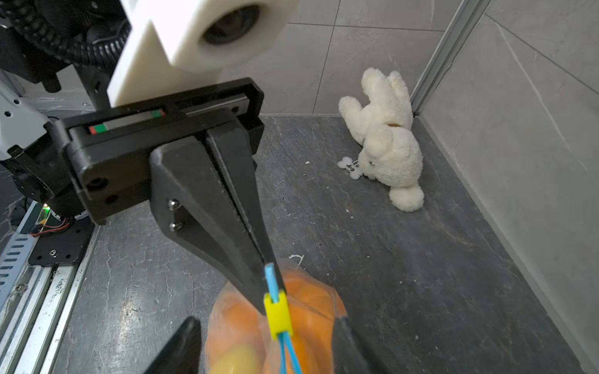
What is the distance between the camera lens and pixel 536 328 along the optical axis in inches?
16.97

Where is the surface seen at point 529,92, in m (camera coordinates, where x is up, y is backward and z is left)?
(0.155, -0.498, -0.395)

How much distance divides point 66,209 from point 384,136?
0.536 meters

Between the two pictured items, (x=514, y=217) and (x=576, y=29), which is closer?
(x=576, y=29)

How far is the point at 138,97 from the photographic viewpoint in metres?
0.108

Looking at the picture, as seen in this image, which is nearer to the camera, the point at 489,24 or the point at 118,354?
the point at 118,354

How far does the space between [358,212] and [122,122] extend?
444mm

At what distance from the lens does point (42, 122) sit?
0.983 feet

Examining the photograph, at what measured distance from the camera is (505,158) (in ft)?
1.773

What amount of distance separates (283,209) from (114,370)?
0.315m

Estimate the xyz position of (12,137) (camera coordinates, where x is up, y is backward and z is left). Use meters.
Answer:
(0.056, -0.275, 0.349)

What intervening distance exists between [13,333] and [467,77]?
2.945ft

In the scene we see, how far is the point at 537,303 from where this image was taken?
0.455m

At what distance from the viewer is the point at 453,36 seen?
0.621m

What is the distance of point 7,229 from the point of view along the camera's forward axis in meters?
0.365

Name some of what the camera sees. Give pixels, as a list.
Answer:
- yellow slider (277, 315)

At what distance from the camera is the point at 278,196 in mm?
491

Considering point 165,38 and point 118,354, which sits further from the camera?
point 118,354
